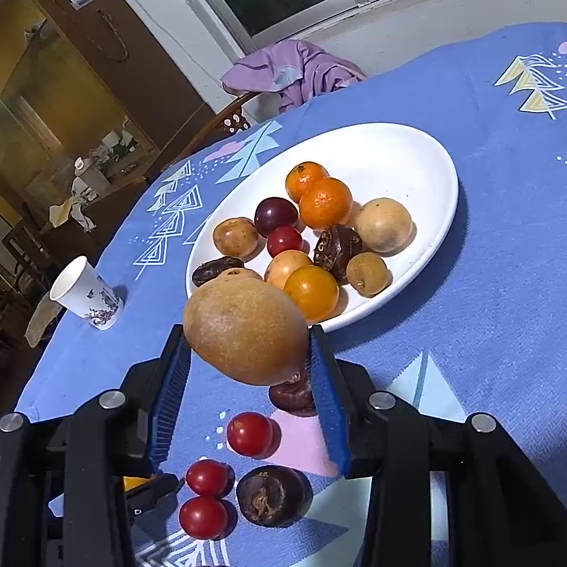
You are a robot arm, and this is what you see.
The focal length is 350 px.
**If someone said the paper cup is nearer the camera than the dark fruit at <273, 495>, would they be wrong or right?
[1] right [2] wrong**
[2]

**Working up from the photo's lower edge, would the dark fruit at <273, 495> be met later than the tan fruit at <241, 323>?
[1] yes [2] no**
[2]

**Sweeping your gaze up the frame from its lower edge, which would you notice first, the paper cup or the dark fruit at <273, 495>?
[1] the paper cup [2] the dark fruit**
[2]

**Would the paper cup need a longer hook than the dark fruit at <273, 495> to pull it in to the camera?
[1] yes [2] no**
[1]

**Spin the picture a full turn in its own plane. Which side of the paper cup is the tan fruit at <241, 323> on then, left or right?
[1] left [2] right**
[2]

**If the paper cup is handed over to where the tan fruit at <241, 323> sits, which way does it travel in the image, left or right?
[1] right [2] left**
[1]

